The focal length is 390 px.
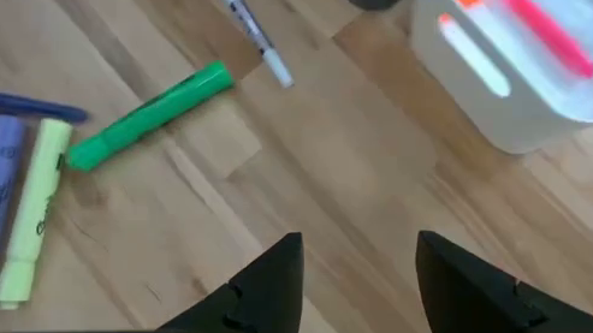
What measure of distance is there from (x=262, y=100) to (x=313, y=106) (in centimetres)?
3.6

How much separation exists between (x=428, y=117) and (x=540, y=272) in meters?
0.124

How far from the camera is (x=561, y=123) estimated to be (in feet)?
0.596

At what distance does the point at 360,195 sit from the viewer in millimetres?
257

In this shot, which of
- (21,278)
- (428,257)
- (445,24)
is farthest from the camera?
(21,278)

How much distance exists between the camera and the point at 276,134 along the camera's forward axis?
275 mm

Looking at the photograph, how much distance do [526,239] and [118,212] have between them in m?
0.270

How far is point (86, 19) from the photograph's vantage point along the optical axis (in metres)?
0.314

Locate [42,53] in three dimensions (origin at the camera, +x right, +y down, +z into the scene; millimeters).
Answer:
(-190, -85, 309)

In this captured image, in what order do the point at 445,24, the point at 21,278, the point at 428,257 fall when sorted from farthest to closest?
the point at 21,278, the point at 445,24, the point at 428,257

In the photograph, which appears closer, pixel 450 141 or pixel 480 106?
pixel 480 106

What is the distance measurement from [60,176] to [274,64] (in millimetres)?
168

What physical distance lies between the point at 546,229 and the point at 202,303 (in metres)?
0.249

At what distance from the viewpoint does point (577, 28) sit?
0.876 ft

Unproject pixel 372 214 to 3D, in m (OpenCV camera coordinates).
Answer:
(0.050, 0.032, 0.253)

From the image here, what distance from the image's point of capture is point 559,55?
260 mm

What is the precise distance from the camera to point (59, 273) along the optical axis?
0.263 metres

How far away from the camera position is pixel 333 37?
0.291 metres

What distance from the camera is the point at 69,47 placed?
0.309 metres

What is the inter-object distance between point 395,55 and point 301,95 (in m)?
0.075

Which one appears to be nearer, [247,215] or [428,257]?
[428,257]

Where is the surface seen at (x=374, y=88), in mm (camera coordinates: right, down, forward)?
(56, -56, 277)
